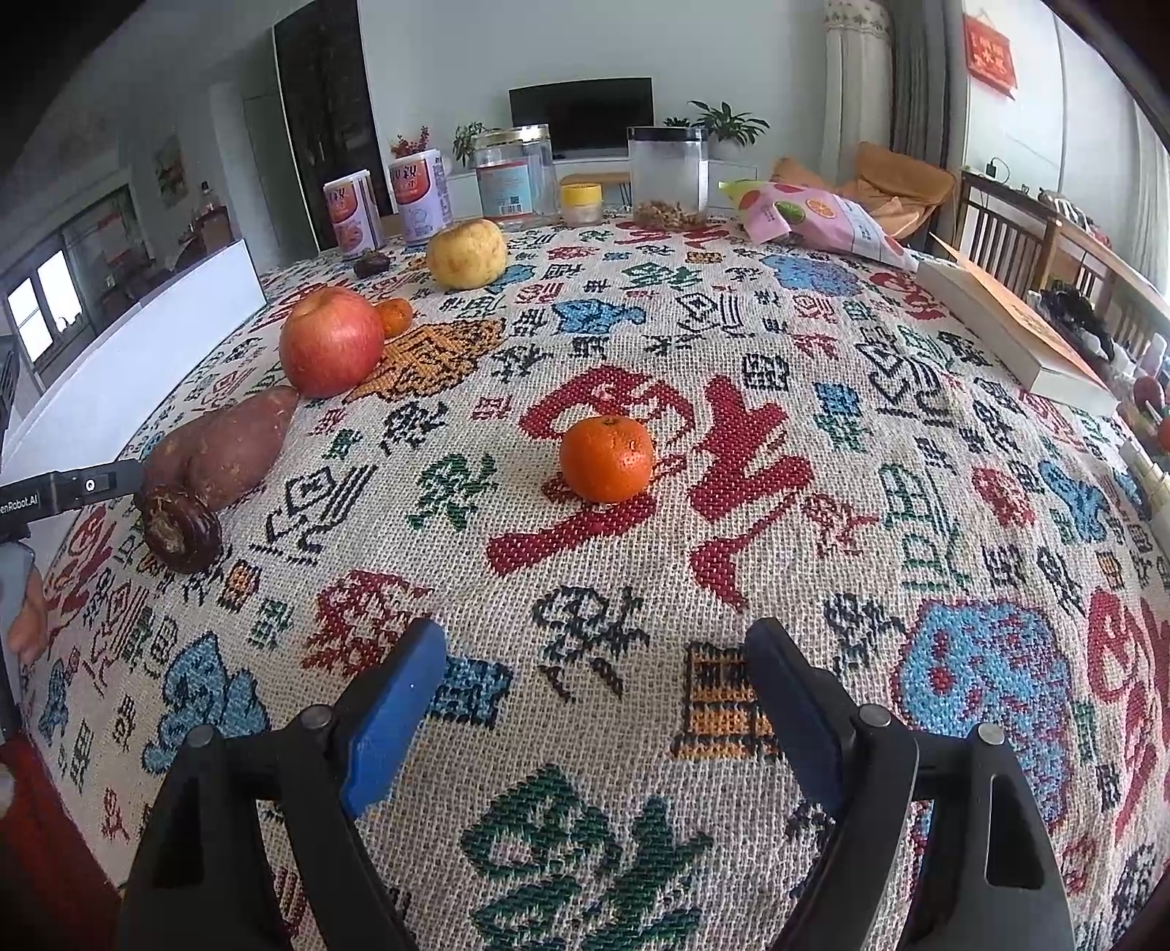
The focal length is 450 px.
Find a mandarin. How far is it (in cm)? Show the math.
Position in the image: (606, 458)
Edge pixels: (560, 462), (655, 457)
Apparent span = sqrt((655 - 560)^2 + (462 - 457)^2) = 95 px
Actual span: about 3.2 cm
Depth = focal length * actual span / apparent span = 450 * 3.2 / 95 = 15.2 cm
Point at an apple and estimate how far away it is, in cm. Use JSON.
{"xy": [331, 350], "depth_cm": 20.2}
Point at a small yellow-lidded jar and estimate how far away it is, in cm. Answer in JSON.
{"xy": [580, 205], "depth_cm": 41.1}
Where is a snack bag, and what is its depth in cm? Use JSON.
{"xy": [818, 216], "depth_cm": 32.9}
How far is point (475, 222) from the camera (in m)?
0.289
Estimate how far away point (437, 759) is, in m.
0.102
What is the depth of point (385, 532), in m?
0.156
